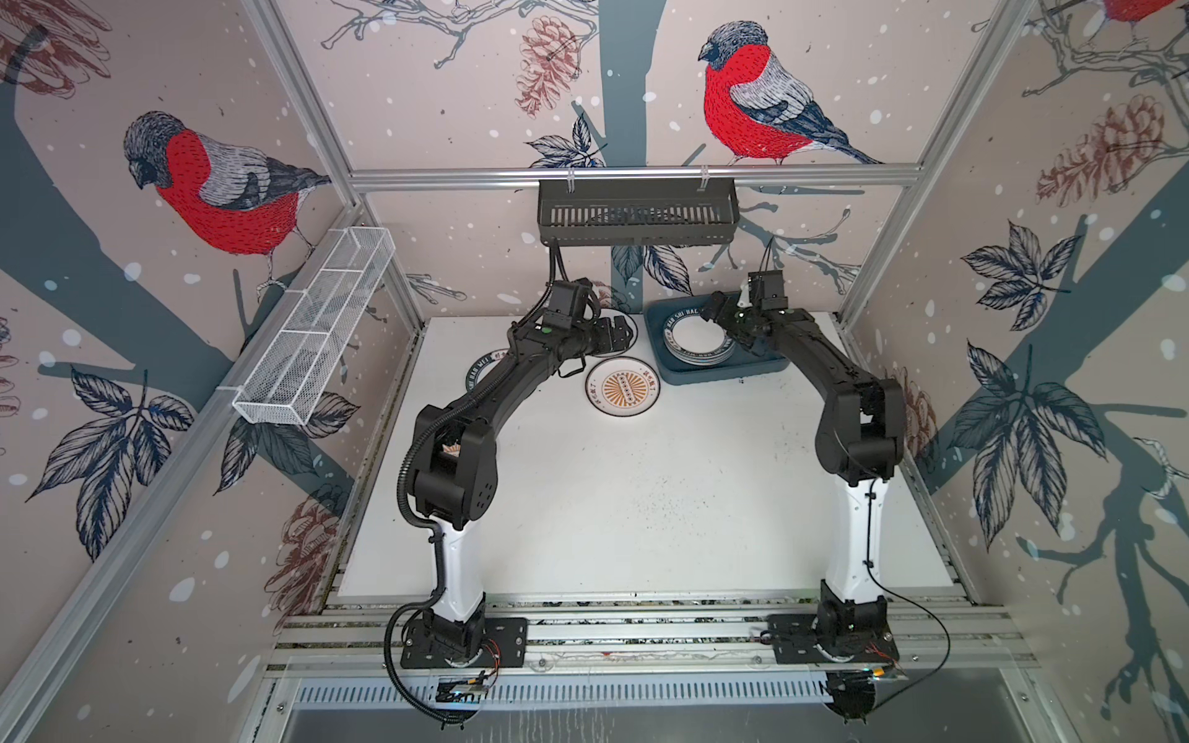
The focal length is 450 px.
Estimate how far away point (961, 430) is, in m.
0.855
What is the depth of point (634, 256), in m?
1.133
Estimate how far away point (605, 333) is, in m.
0.830
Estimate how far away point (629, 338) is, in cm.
87.3
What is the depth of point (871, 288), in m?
1.157
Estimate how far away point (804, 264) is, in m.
1.147
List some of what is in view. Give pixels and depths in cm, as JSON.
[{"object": "black hanging wire basket", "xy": [706, 211], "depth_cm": 95.1}, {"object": "teal plastic bin", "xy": [742, 363], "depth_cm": 107.9}, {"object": "orange sunburst plate back", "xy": [617, 386], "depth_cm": 107.9}]
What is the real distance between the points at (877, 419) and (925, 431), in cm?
45.9
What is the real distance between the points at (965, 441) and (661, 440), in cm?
57.3
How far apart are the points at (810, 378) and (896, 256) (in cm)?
61.0
